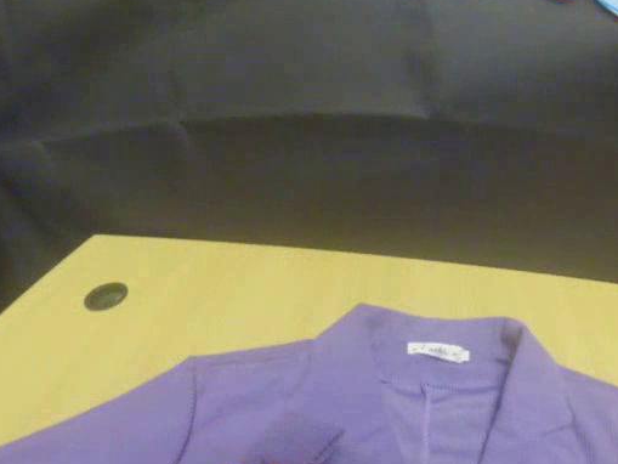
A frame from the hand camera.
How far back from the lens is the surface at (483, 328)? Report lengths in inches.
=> about 11.8 inches
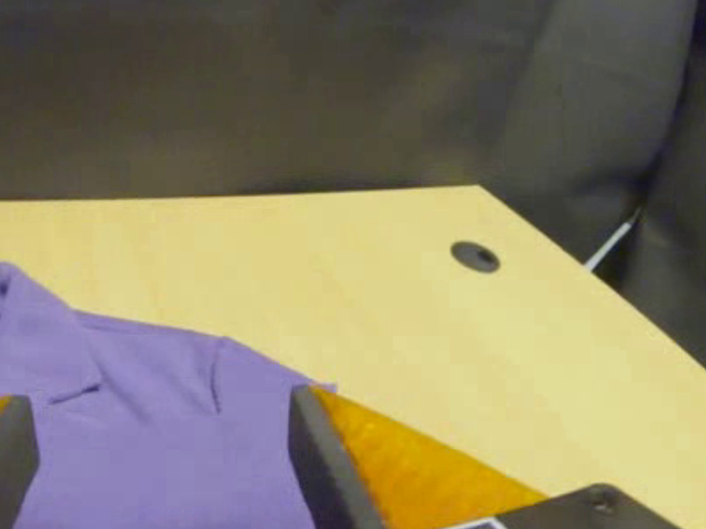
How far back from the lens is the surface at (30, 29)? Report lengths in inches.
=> about 14.0 inches
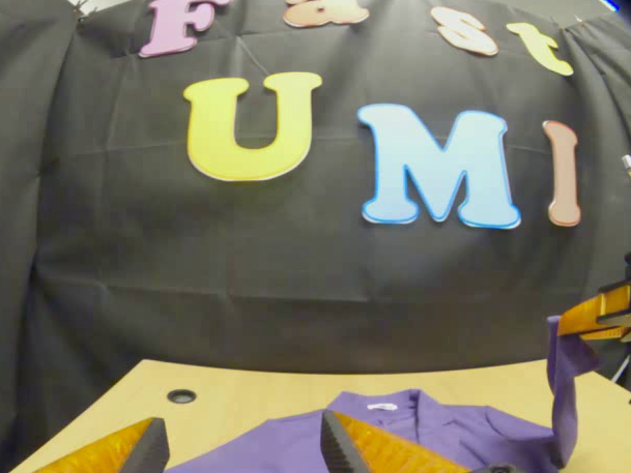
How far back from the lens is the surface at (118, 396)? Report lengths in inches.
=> about 18.2 inches
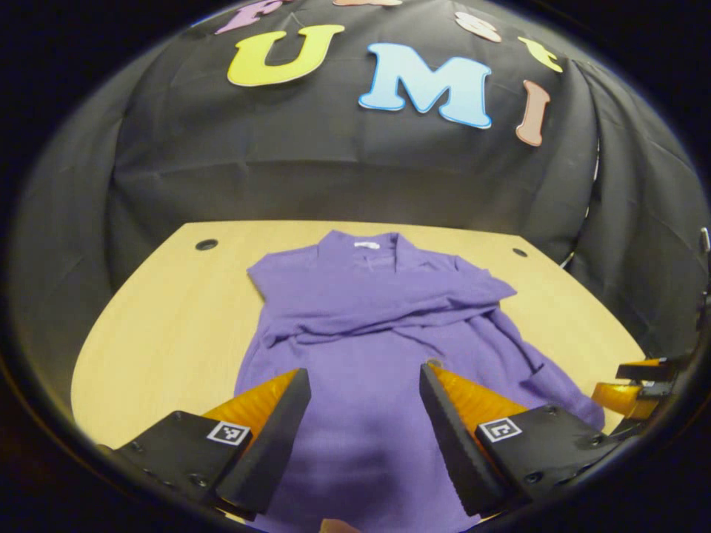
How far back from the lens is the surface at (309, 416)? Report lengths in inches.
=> about 7.3 inches
